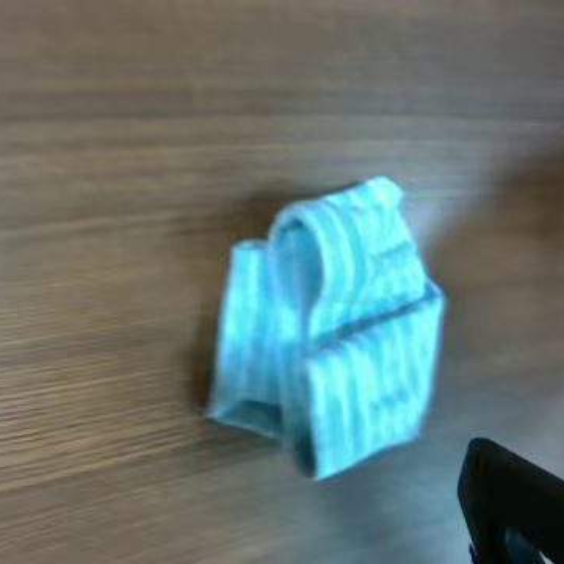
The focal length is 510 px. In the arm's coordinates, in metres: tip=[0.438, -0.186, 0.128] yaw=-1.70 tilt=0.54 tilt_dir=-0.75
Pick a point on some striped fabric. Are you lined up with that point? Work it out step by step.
Striped fabric: pixel (334, 300)
Spot straight below the gripper: (112, 350)
Error right in the image ≈ 0.088 m
Error up in the image ≈ 0.023 m
Image right, in the arm's axes = (cos(yaw), sin(yaw)) = (cos(-1.70), sin(-1.70)) = (-0.129, -0.992)
Image up, in the arm's axes = (-sin(yaw), cos(yaw)) = (0.992, -0.129)
Move = error right × image right + error up × image up = 0.088 × (-0.129, -0.992) + 0.023 × (0.992, -0.129) = (0.011, -0.090) m
New position = tip + move = (0.438, -0.186) + (0.011, -0.090) = (0.449, -0.276) m
Distance to move = √(0.011² + (-0.090)²) = 0.091 m
Lined up (within 0.02 m)? 0.091 ≥ 0.02, so no
